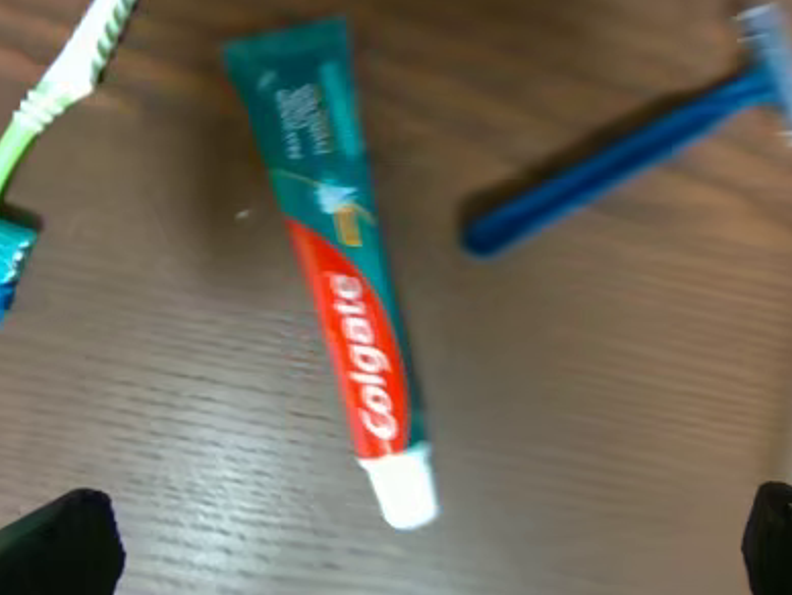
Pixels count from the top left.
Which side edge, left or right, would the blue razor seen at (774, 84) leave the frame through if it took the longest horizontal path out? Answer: left
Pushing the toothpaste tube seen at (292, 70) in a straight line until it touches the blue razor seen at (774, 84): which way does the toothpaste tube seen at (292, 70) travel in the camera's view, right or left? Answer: right
